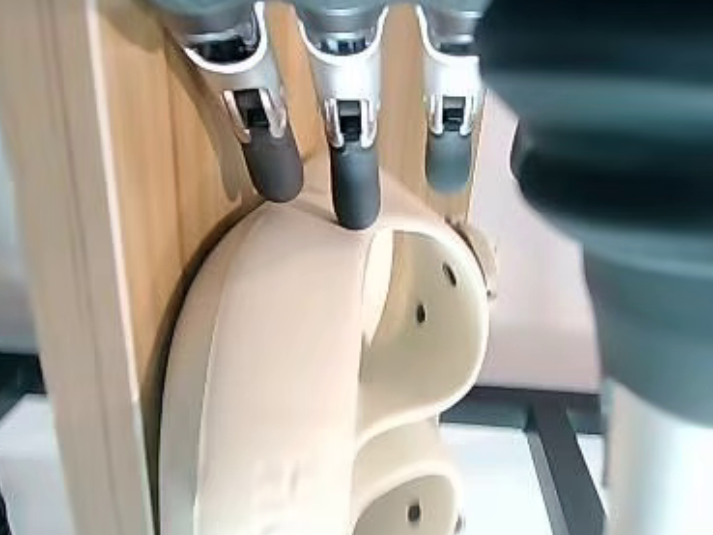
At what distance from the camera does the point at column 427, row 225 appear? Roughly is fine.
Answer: 17cm
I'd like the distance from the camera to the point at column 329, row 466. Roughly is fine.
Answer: 10cm
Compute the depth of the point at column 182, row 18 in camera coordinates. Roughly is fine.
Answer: 8cm
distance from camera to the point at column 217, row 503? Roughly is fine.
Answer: 9cm
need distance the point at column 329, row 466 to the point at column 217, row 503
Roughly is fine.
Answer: 2cm
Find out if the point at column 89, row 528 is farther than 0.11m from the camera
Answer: No
